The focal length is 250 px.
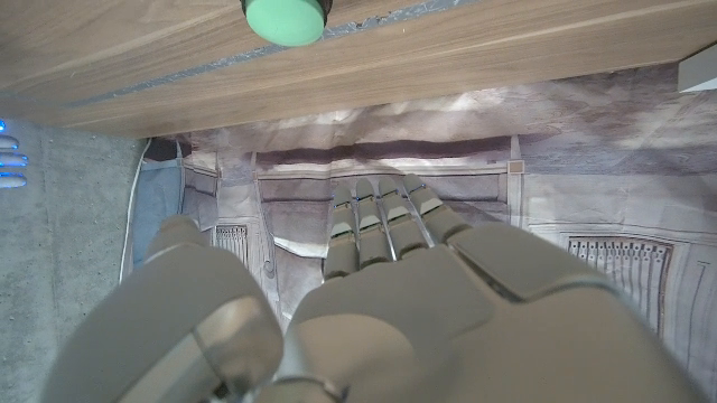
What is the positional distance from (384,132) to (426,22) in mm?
256

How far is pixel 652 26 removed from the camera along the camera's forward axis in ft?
1.000

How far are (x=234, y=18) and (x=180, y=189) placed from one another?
2.120 ft

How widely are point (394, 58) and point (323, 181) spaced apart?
28.9cm

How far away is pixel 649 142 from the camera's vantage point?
40.6cm

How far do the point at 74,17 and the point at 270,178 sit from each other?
0.377m

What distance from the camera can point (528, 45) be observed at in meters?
0.337

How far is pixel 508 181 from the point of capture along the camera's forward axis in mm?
497

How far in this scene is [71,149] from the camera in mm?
679

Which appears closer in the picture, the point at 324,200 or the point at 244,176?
the point at 324,200

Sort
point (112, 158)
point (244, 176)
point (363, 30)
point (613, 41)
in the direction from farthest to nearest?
point (112, 158)
point (244, 176)
point (613, 41)
point (363, 30)

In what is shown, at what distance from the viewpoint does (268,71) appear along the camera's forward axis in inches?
15.40

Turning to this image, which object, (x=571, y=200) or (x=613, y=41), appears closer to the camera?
(x=613, y=41)

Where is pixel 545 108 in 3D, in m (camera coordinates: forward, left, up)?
(0.459, -0.351, 0.167)

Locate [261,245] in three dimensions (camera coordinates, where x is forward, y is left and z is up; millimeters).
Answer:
(701, 255, -98)

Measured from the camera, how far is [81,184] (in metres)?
0.691

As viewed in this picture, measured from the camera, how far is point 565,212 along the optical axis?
466 mm

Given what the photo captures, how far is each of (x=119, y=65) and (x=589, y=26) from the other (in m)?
0.626

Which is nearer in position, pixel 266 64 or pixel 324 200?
pixel 266 64

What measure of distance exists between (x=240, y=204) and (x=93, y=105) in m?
0.343

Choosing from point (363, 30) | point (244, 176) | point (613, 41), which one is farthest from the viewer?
point (244, 176)

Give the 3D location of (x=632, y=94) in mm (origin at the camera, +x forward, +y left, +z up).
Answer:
(418, -465, 173)

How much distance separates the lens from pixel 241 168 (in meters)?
0.663
